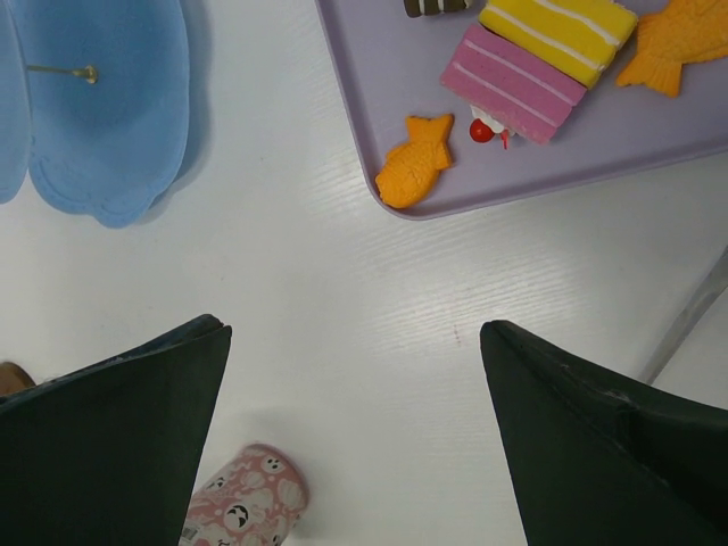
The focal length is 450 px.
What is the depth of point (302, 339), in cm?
36.8
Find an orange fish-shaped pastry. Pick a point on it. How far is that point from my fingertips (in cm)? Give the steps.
Where the fingertips would meet: pixel (353, 325), depth ≈ 14.9 cm
Orange fish-shaped pastry: pixel (407, 176), depth ≈ 27.0 cm
Forward = object depth − fingertip depth = 27.0 − 14.9 = 12.1 cm
Right of the fingertips ≈ 3.1 cm
Down from the fingertips ≈ -7.5 cm
Total distance = √(forward² + right² + down²) = √(12.1² + 3.1² + (-7.5)²) = 14.6 cm
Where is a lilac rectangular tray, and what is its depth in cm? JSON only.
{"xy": [390, 56], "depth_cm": 27.1}
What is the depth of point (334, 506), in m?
0.408
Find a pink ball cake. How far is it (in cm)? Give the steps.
Location: (504, 80)
Edges: (456, 51), (564, 119)
Size in pixels = √((564 − 456)² + (119 − 51)²) = 128 px
True size ≈ 6.3 cm
Depth = focal length × true size ÷ size in pixels = 450 × 6.3 ÷ 128 = 22.1 cm
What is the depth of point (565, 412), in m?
0.090
